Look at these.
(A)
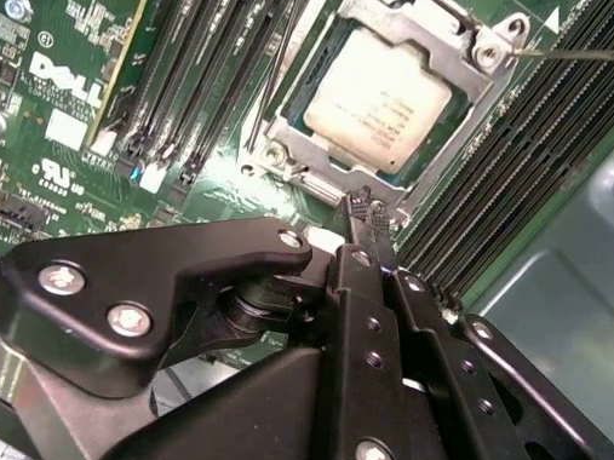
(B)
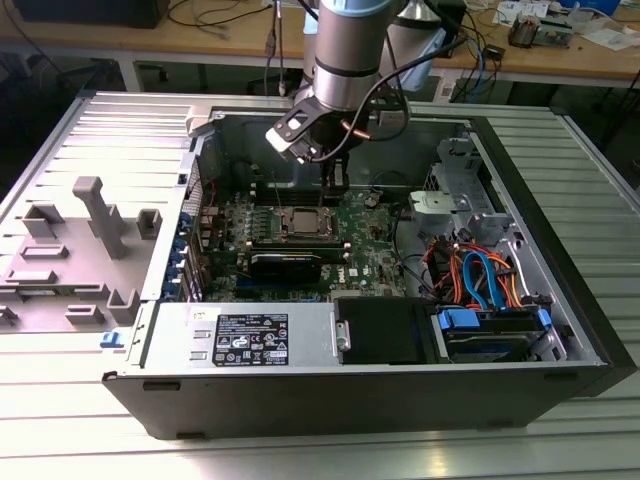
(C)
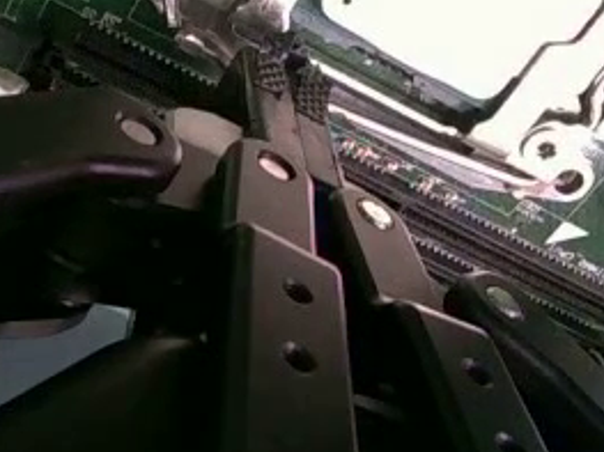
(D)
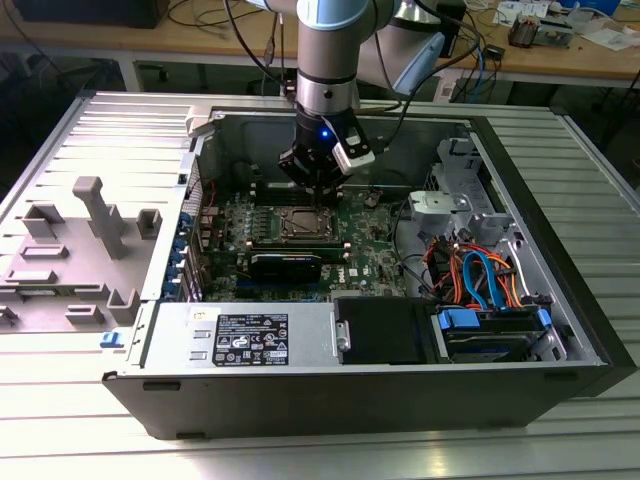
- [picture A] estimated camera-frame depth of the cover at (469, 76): 0.165 meters.
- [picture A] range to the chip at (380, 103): 0.171 meters.
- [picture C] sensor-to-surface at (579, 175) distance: 0.185 meters.
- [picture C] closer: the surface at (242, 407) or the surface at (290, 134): The surface at (242, 407).
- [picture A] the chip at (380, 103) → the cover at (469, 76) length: 0.031 meters.
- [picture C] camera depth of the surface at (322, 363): 0.086 meters.
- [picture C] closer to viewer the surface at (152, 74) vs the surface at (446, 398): The surface at (446, 398).
